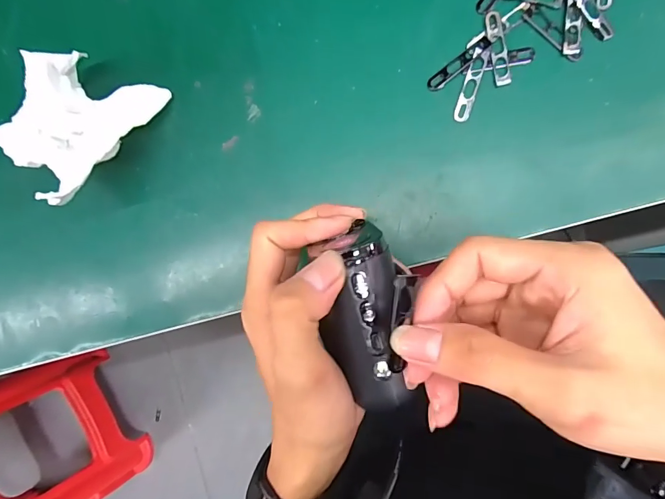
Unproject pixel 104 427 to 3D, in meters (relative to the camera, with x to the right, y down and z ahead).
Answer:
(-0.534, 0.419, 0.939)

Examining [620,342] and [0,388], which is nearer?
[620,342]

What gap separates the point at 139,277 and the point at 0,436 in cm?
113.5

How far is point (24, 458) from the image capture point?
1066 mm

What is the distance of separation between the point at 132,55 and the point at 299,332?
0.25m

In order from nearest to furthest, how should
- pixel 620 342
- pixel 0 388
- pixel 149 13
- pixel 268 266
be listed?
pixel 620 342, pixel 268 266, pixel 149 13, pixel 0 388

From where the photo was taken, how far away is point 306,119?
27.8 centimetres

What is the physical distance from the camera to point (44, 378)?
0.88 metres

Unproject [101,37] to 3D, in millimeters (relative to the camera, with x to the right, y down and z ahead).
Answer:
(-163, -148, 302)

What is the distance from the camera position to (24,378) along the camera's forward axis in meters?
0.84

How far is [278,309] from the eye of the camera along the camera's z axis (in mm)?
153

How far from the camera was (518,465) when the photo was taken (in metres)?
0.23

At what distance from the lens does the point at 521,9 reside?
0.26 meters

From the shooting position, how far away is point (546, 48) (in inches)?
9.97

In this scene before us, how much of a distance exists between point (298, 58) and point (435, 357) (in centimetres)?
22.0

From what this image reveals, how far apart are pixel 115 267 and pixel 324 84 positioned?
0.19 m

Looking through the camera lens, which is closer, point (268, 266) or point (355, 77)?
point (268, 266)

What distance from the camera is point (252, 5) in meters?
0.29

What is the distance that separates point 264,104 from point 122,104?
3.63 inches

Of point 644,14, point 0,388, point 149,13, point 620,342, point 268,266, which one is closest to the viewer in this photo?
point 620,342

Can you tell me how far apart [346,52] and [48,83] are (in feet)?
0.61

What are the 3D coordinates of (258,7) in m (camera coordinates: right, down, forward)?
(-0.049, -0.161, 0.286)

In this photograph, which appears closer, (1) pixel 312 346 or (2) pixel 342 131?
(1) pixel 312 346
